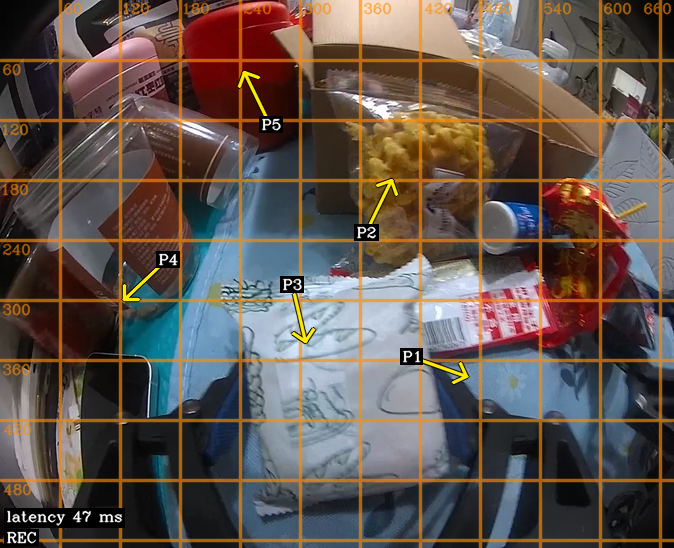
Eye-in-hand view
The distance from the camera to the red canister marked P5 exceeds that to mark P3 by 7 centimeters.
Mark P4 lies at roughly 11 centimeters from the camera.
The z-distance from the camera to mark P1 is 11 centimeters.
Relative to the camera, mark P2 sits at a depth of 10 centimeters.
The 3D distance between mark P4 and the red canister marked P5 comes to 19 centimeters.
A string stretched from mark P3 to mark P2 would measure 7 centimeters.
